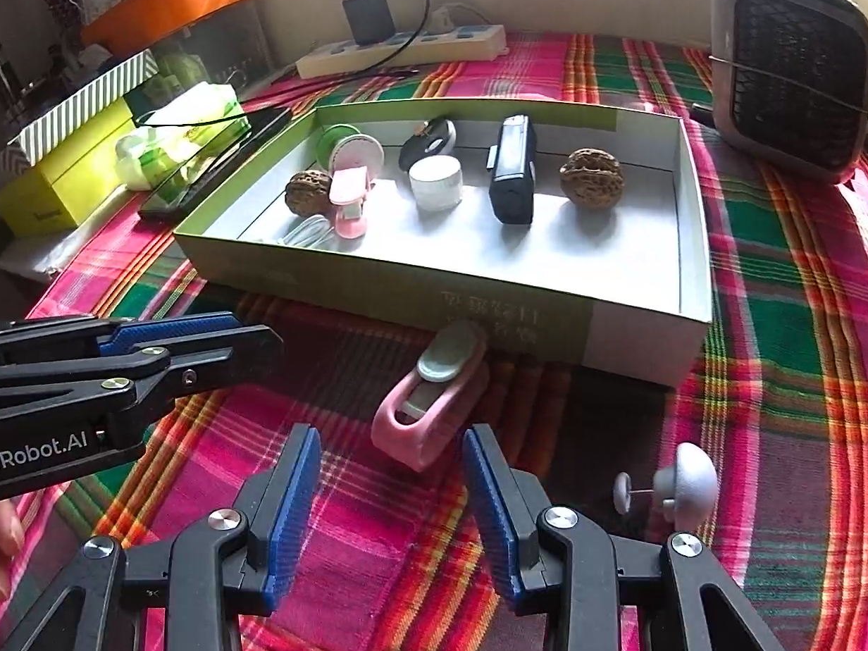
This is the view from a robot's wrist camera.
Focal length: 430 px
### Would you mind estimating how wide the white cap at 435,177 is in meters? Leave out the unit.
0.026

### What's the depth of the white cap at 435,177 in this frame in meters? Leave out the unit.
0.204

